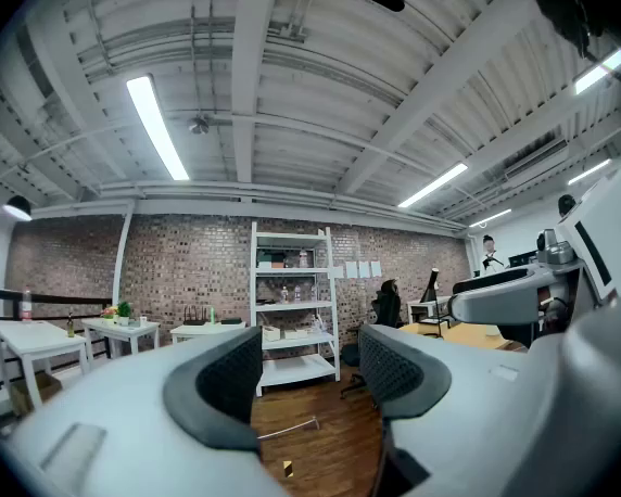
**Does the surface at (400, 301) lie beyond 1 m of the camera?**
yes

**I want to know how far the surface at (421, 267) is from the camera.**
around 3.55 m

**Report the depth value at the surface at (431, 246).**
around 3.90 m

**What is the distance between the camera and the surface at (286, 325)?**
around 2.28 m

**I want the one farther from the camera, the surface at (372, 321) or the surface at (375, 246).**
the surface at (375, 246)

